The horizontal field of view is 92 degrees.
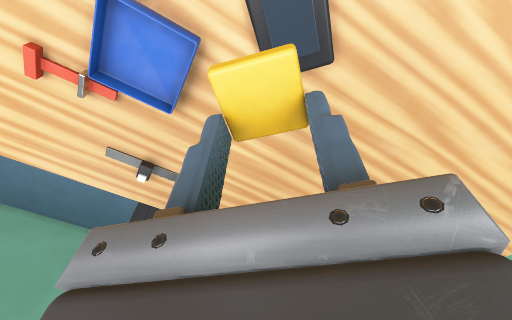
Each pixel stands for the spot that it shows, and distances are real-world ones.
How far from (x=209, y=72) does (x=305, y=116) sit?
61 mm

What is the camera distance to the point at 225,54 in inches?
15.79

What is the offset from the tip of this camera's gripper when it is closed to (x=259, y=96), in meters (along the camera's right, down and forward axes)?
(-0.004, -0.010, -0.010)

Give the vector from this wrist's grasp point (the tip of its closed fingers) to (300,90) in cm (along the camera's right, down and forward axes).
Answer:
(1.9, -1.3, -1.3)

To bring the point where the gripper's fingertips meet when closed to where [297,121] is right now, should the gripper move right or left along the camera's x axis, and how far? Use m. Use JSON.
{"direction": "right", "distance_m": 0.019}

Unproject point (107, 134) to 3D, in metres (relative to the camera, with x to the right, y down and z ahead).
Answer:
(-0.309, -0.053, 0.515)

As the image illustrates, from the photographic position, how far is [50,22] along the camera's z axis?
379 millimetres

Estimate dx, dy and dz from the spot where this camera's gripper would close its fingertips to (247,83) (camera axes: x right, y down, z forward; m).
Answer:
(-0.011, -0.016, -0.015)

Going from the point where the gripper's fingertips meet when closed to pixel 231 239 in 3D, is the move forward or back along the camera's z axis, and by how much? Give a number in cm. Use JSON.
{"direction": "back", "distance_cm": 8.7}

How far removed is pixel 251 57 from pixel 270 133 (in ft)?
0.156

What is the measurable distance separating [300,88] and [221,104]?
0.152 feet

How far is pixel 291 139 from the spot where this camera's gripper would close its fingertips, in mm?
361

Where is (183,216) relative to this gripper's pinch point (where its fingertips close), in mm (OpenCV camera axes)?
(-28, 44, -76)

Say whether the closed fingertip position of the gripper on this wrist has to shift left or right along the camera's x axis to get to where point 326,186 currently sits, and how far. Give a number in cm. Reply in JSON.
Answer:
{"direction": "right", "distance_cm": 2.1}

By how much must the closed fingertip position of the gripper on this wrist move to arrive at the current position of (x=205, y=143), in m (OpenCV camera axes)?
(-0.032, 0.018, -0.024)

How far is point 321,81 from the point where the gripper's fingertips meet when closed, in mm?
312

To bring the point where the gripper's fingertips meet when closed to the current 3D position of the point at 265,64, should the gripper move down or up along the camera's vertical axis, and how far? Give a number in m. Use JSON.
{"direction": "up", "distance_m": 0.024}

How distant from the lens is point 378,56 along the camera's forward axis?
0.395 m

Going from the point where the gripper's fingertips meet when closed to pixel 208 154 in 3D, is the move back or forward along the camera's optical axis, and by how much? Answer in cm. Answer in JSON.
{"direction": "back", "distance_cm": 3.1}

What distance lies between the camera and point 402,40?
0.378m
